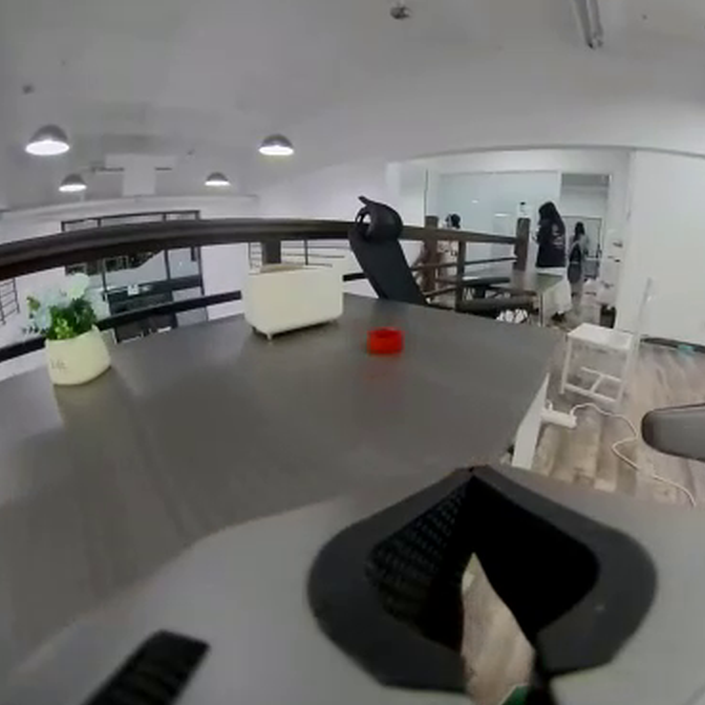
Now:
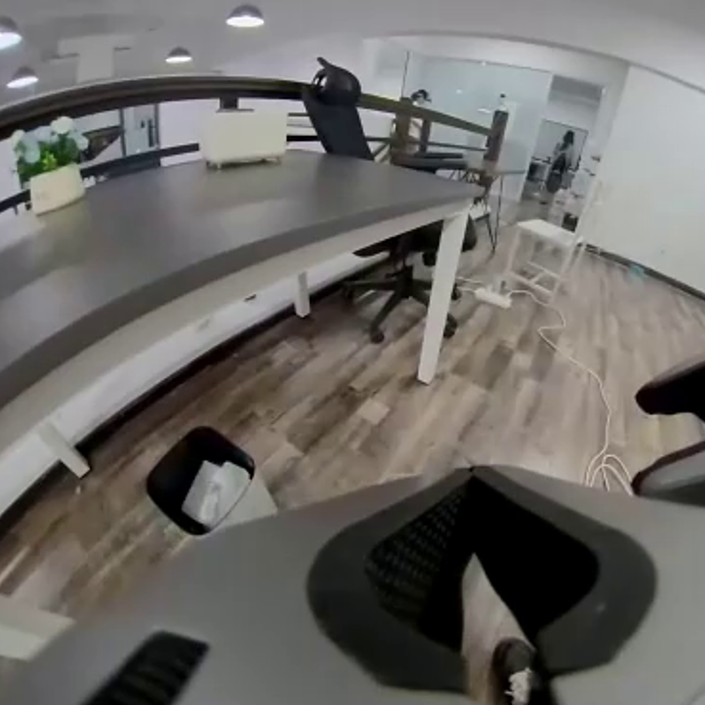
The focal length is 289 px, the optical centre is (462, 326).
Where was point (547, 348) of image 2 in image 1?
[627, 468]
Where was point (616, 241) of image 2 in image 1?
[658, 324]
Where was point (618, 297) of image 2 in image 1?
[678, 385]
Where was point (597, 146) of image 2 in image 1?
[616, 232]
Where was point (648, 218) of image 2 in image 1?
[685, 295]
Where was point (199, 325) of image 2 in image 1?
hidden
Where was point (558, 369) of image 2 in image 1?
[644, 491]
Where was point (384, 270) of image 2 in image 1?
hidden
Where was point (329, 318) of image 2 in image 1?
hidden
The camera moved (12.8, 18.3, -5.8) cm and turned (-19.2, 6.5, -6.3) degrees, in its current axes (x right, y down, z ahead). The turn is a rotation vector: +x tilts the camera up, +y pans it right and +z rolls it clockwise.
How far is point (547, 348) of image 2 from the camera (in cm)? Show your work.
Same point in image 1: (627, 468)
Lens distortion: too large to triangulate
Depth: about 145.7 cm
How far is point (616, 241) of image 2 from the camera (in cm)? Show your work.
Same point in image 1: (658, 324)
Lens distortion: too large to triangulate
Depth: about 295.8 cm
